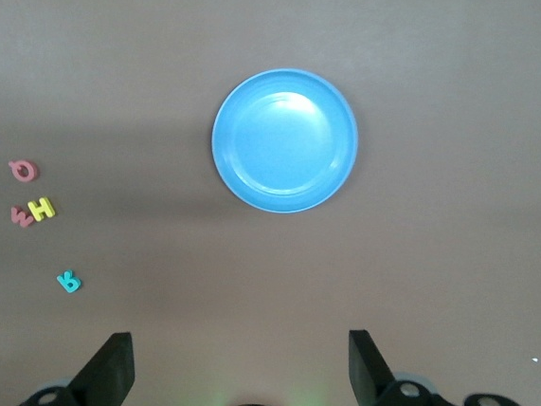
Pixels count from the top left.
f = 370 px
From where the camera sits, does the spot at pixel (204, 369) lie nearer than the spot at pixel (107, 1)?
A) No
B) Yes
A
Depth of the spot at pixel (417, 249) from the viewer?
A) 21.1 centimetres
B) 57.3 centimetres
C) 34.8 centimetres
B
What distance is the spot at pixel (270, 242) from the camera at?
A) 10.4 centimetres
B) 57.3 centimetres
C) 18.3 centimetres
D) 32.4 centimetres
B
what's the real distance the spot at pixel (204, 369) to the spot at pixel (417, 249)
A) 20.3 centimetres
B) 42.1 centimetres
B
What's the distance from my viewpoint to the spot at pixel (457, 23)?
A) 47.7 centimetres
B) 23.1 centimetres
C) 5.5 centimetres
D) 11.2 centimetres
A
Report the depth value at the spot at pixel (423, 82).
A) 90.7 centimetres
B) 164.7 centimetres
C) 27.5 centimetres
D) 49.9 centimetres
D
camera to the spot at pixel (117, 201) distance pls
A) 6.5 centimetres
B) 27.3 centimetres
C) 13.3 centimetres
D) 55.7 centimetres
D
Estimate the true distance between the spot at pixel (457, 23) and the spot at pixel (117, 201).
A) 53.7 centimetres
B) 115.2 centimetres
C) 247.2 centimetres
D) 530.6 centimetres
A
